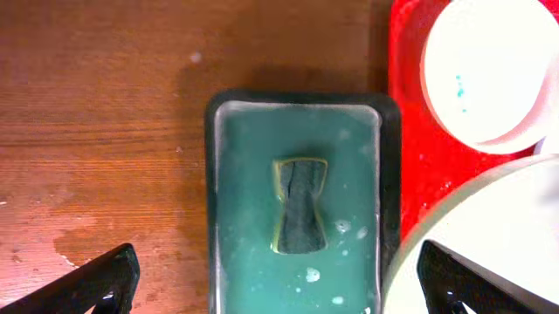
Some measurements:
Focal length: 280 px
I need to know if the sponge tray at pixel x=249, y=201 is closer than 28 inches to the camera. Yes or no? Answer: Yes.
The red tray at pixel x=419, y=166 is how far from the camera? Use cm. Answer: 32.5 centimetres.
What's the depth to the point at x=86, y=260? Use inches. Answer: Around 10.7 inches.
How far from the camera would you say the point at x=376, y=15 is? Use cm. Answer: Close to 31.9 centimetres.
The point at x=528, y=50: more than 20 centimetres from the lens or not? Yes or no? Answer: Yes.
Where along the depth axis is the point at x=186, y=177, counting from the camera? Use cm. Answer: Its depth is about 28.6 centimetres.
